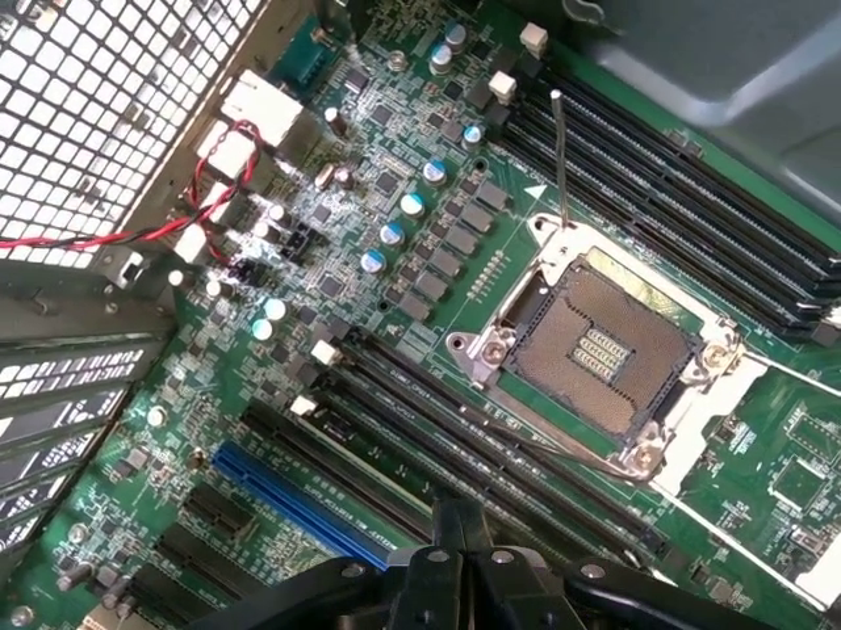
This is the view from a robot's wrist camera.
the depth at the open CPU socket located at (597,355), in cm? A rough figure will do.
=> 20 cm.
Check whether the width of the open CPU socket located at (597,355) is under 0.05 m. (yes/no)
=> No.
